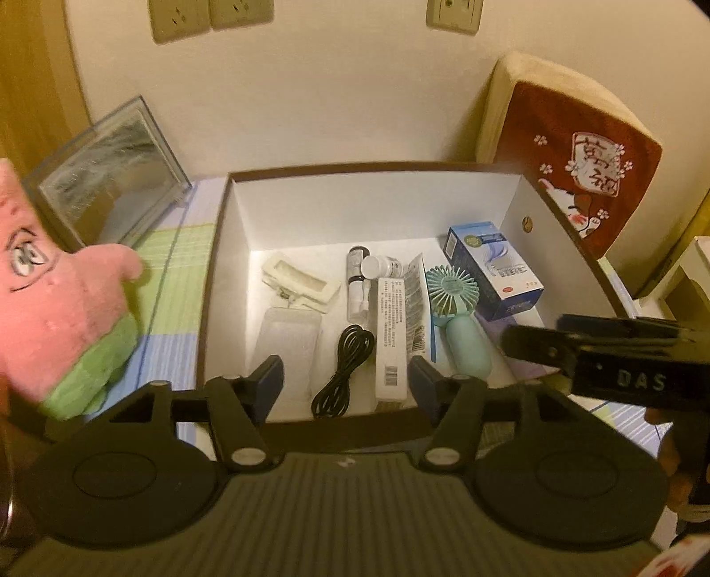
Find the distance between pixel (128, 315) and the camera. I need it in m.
~0.275 metres
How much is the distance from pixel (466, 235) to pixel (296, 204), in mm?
~196 millimetres
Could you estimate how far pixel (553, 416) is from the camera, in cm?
~7.2 centimetres
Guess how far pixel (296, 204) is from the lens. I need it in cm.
~34.7 centimetres
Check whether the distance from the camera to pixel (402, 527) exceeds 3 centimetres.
yes
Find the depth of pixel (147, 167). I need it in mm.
~387 millimetres
